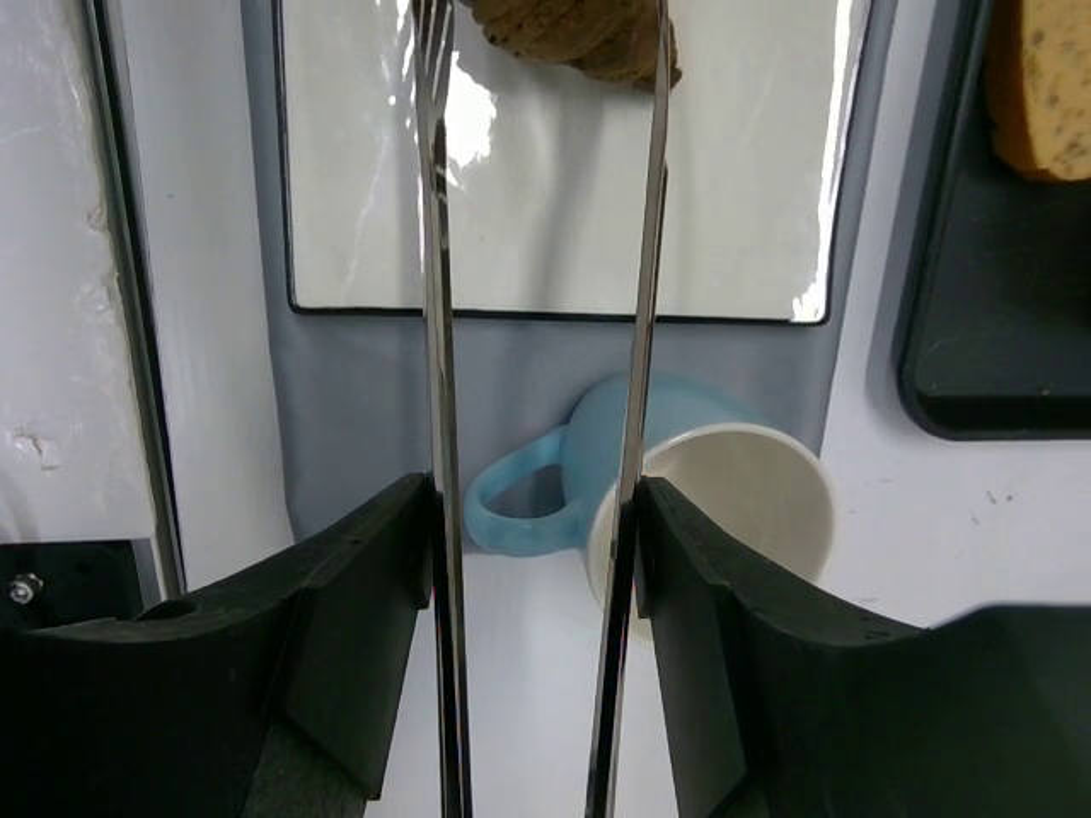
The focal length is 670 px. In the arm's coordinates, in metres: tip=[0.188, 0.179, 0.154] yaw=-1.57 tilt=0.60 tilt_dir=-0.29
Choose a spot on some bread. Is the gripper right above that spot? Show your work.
Bread: at (1040, 38)
Where the gripper would land: (486, 357)
Gap right in the image ≈ 0.217 m
Gap up in the image ≈ 0.123 m
Image right, in the arm's axes = (cos(yaw), sin(yaw)) = (cos(-1.57), sin(-1.57)) = (0.001, -1.000)
Image up, in the arm's axes = (-sin(yaw), cos(yaw)) = (1.000, 0.001)
Move = gap right × image right + gap up × image up = 0.217 × (0.001, -1.000) + 0.123 × (1.000, 0.001) = (0.123, -0.217) m
Goal = tip + move = (0.188, 0.179) + (0.123, -0.217) = (0.311, -0.038) m
Length of the move = √(0.123² + (-0.217)²) = 0.249 m
Lined up (within 0.02 m)? 0.249 ≥ 0.02, so no
